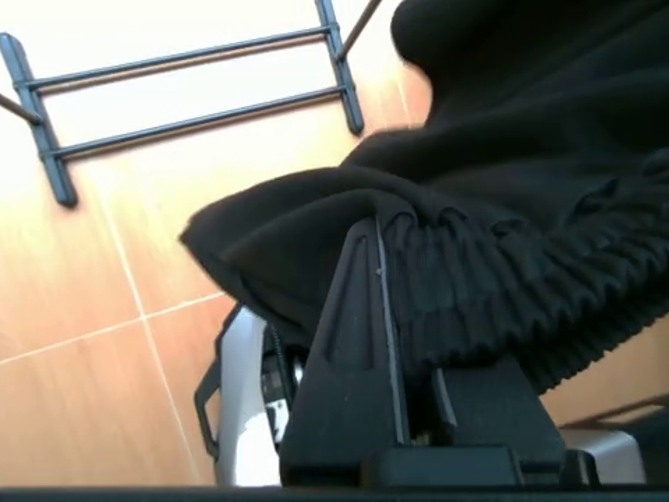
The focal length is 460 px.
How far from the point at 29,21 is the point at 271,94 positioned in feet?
1.839

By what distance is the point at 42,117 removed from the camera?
109.2 centimetres

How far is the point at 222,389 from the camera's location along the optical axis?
97.9 centimetres

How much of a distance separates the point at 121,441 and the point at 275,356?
50.9cm

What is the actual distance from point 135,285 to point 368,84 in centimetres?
82.2

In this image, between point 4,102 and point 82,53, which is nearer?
point 4,102

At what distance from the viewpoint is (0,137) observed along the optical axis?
1.097 m

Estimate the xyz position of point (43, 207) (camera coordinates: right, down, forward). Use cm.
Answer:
(-69.7, -10.6, 112.4)

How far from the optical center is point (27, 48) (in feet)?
3.539

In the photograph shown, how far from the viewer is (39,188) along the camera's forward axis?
1.120 metres

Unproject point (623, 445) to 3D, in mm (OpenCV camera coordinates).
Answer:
(281, 190, 424)

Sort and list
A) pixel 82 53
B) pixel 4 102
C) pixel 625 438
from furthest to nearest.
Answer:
pixel 82 53, pixel 4 102, pixel 625 438

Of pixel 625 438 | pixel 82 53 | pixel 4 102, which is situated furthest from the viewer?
pixel 82 53

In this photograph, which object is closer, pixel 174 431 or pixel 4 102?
pixel 4 102

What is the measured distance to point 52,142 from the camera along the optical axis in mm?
1104

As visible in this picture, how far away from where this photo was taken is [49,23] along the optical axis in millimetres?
1085

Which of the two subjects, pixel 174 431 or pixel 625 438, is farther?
pixel 174 431

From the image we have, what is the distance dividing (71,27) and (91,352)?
78.1cm

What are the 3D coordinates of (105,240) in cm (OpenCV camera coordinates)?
(-56.7, -2.7, 115.5)

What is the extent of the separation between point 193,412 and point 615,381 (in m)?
1.351

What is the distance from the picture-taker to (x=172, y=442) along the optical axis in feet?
3.947

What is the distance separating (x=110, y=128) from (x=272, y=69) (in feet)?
1.413

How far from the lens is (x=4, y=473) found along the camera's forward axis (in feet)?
3.701
